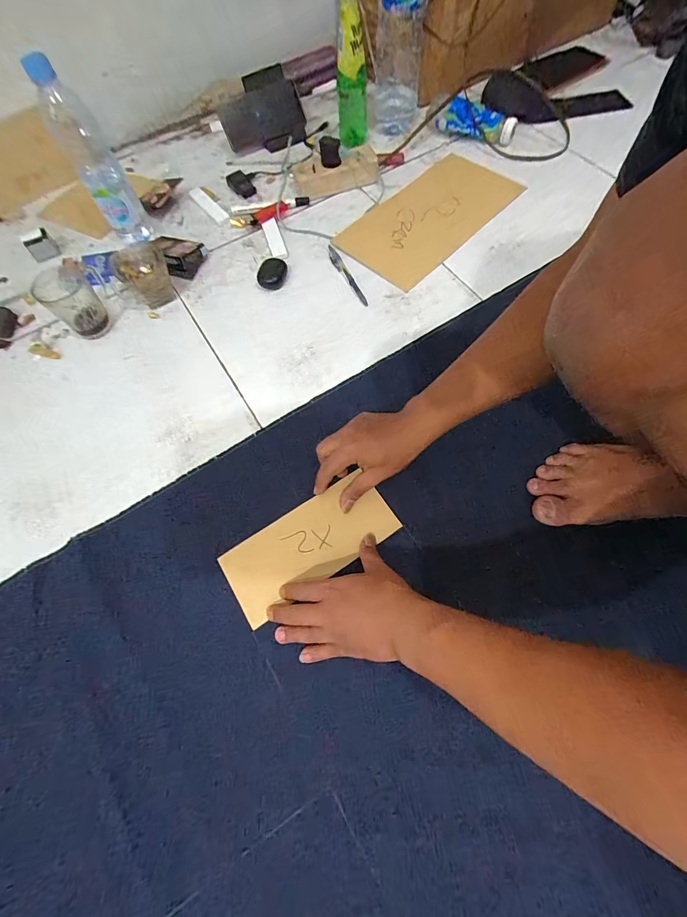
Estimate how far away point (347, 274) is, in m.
0.612
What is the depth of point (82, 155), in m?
0.561
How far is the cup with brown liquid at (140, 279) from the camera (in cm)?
59.9
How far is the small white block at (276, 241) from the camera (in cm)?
65.8
